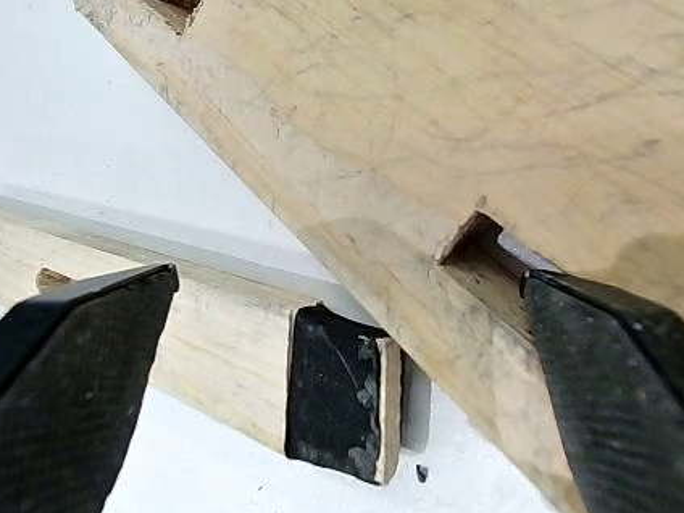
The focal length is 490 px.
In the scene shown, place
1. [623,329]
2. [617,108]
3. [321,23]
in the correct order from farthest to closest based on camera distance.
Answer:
[321,23] > [617,108] > [623,329]

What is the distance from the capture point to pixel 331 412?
0.125 metres

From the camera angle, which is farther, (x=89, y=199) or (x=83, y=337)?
(x=89, y=199)

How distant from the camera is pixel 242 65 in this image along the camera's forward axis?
0.139 metres

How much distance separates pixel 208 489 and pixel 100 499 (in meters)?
0.099

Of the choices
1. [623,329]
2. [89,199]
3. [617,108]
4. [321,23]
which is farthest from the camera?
[89,199]

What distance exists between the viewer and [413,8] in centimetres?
11.2

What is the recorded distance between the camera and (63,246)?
192 millimetres

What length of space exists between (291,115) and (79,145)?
0.122 metres

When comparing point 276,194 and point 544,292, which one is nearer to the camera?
point 544,292

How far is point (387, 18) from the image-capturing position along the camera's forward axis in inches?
4.54

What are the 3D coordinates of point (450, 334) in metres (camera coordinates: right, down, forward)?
(0.023, 0.017, 0.102)

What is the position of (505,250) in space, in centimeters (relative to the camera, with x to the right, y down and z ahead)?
(3.6, -0.1, 10.7)

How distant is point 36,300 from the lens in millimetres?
72

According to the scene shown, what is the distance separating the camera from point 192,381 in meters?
0.151

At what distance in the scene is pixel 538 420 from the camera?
90mm

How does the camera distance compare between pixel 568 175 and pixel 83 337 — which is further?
pixel 568 175

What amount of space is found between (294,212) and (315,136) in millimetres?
20

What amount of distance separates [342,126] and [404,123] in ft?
0.054

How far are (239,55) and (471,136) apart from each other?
7.3 centimetres

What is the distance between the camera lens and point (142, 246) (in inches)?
7.35

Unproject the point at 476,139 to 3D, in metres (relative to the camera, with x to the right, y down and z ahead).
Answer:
(0.029, -0.025, 0.104)

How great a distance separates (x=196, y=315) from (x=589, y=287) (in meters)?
0.112
